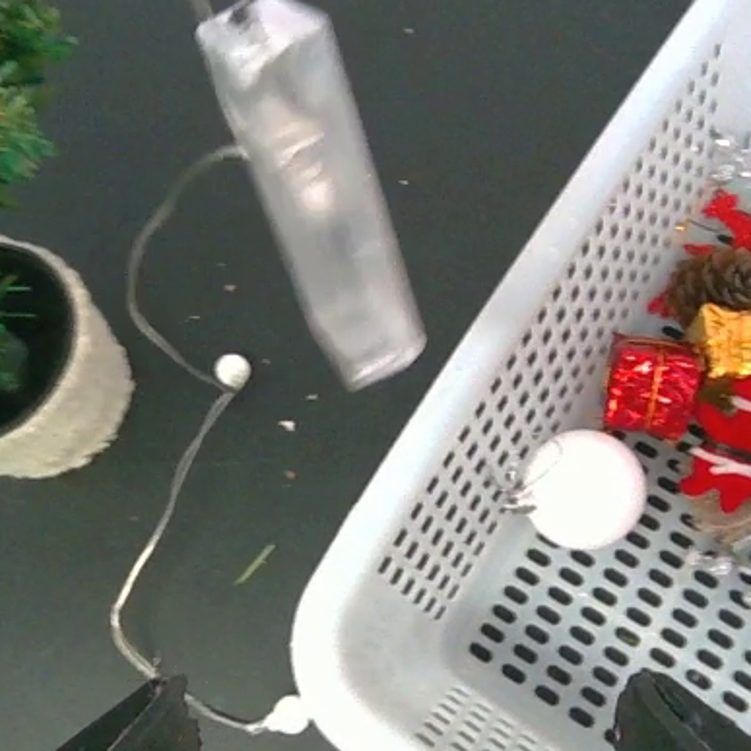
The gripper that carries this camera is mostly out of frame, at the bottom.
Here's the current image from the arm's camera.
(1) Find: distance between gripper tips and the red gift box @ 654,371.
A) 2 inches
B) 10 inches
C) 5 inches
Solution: B
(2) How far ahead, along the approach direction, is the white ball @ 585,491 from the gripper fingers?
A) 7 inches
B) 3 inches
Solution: A
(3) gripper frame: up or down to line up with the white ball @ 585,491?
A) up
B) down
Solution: B
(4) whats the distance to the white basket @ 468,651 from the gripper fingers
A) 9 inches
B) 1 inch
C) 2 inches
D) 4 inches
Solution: A
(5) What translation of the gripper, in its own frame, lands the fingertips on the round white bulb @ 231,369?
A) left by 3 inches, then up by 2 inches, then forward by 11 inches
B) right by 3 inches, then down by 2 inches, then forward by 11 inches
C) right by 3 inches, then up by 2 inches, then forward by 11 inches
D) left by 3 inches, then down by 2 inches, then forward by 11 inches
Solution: D
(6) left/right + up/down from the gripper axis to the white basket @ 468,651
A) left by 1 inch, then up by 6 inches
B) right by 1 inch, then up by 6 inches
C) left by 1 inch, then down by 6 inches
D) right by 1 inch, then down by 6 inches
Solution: D
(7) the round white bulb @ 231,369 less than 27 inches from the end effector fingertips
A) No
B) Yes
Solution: B
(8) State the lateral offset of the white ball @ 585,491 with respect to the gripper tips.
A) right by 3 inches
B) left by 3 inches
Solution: A
